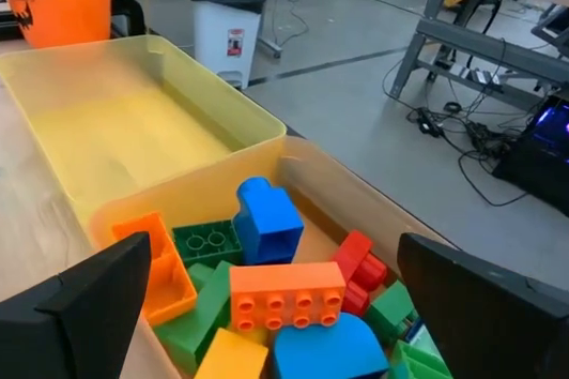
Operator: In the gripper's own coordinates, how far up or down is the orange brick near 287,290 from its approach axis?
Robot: It's 6.4 centimetres down.
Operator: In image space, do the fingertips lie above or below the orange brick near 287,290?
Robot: In the shot, the fingertips are above the orange brick near 287,290.
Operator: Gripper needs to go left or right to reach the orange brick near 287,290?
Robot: My answer: right.
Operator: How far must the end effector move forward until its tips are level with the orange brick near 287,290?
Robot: Around 6.2 centimetres to go.
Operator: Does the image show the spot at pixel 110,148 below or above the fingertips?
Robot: In the image, the spot at pixel 110,148 is above the fingertips.
